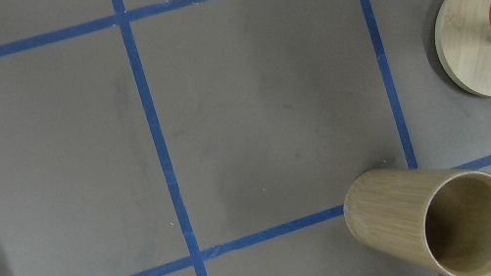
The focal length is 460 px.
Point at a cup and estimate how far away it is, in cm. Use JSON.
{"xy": [448, 221], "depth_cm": 40.6}
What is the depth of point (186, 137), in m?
0.429
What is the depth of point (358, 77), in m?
0.450
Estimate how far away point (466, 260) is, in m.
0.361
